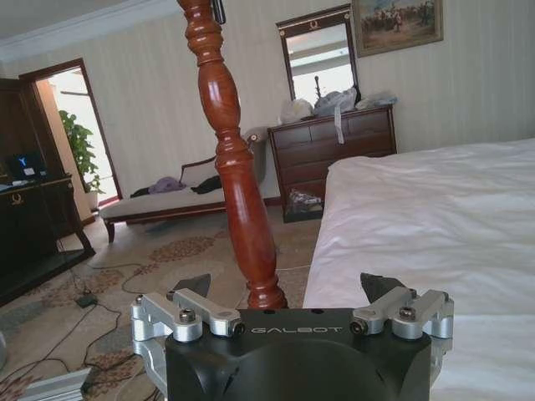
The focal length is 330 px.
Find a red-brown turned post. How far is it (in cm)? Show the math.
Location: (252, 237)
Edge pixels: (217, 157), (248, 149)
Size in the image = sqrt((248 - 217)^2 + (157 - 149)^2) = 32 px
Actual size ≈ 6.8 cm
Distance from the camera = focal length * actual size / size in the image = 330 * 6.8 / 32 = 70.1 cm
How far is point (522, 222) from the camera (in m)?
0.60
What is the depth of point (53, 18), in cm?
364.2
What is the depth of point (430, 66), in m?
3.25
